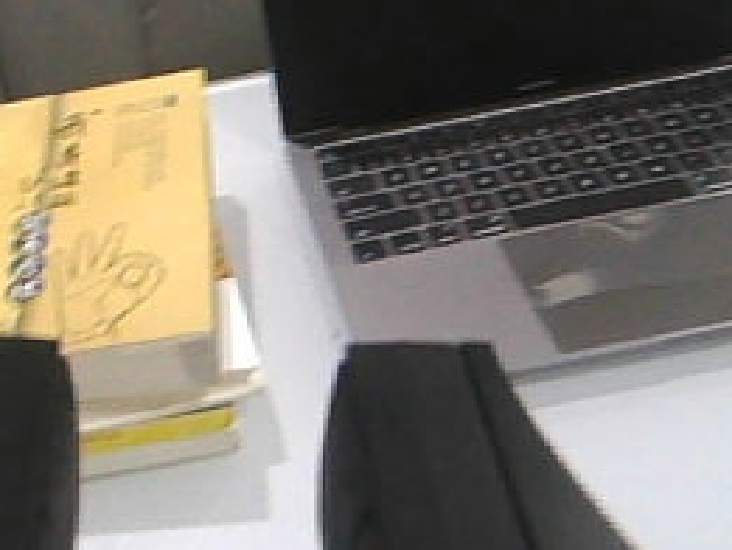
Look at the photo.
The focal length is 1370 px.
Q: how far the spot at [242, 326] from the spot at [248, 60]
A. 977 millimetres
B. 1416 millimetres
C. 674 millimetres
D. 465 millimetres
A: D
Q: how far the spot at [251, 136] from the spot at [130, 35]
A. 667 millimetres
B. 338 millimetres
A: B
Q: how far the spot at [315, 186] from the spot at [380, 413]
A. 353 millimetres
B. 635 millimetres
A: B
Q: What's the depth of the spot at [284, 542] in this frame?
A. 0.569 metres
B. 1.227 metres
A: A
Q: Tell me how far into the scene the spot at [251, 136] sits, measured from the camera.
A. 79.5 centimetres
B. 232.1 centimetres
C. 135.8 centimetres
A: A
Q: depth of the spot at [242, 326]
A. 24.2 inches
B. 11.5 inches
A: A
